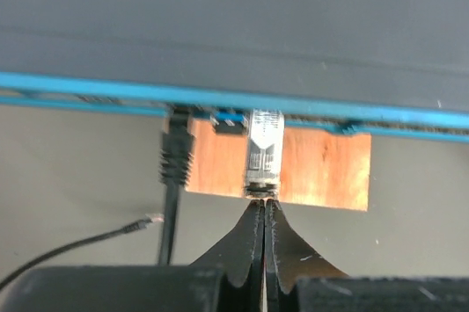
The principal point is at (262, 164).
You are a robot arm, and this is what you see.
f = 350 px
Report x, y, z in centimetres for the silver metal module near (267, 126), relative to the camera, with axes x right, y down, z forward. (0.2, -1.5, 13.5)
